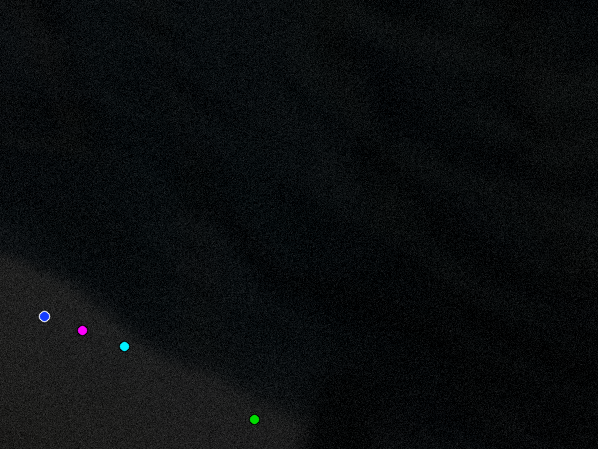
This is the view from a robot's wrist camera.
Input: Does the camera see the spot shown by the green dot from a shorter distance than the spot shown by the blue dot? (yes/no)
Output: yes
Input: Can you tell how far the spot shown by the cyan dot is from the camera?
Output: 31.3 cm
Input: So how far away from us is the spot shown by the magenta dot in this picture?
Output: 32.8 cm
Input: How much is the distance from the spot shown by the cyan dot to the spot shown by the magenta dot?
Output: 2.4 cm
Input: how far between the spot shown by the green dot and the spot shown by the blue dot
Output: 10.3 cm
